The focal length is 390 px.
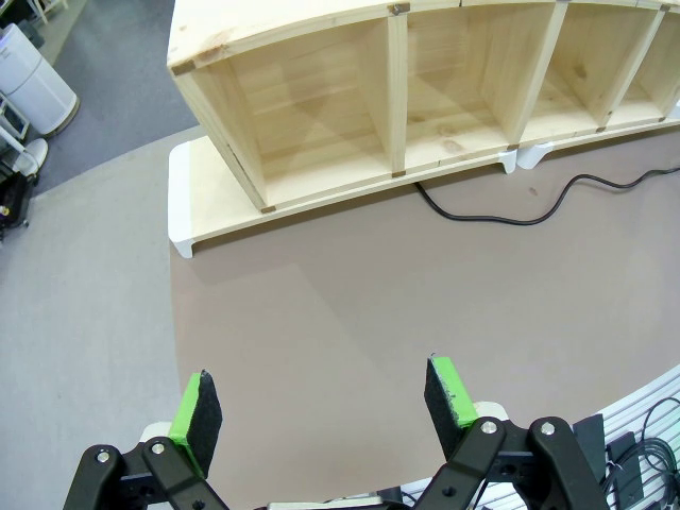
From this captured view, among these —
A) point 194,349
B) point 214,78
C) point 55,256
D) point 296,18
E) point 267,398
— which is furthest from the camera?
point 55,256

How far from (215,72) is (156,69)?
1.35 meters

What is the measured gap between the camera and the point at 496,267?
527mm

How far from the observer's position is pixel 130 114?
129.3 cm

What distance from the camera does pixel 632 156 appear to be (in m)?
0.56

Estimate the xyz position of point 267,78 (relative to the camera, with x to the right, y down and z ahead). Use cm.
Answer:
(-10.9, -27.4, 52.9)

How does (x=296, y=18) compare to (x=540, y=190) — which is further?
(x=540, y=190)

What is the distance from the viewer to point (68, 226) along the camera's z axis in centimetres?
92.7

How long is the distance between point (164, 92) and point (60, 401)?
3.801 ft

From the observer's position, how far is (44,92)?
120.6 cm

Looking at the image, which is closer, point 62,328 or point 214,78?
point 214,78

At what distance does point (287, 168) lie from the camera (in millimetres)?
546

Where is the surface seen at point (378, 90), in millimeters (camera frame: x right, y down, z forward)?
(47, -206, 436)

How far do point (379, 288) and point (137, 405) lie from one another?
59.3 centimetres

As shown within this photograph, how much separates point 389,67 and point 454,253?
29.1 cm

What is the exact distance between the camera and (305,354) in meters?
0.52

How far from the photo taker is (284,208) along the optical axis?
1.772ft

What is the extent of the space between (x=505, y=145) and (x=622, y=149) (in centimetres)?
29.6

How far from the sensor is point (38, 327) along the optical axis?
2.698ft

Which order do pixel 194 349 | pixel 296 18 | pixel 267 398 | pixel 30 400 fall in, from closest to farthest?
1. pixel 296 18
2. pixel 267 398
3. pixel 194 349
4. pixel 30 400

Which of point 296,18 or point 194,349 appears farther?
point 194,349

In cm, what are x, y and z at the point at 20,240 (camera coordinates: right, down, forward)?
(-104.0, -6.5, 95.0)

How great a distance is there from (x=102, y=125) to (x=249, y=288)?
1.26m
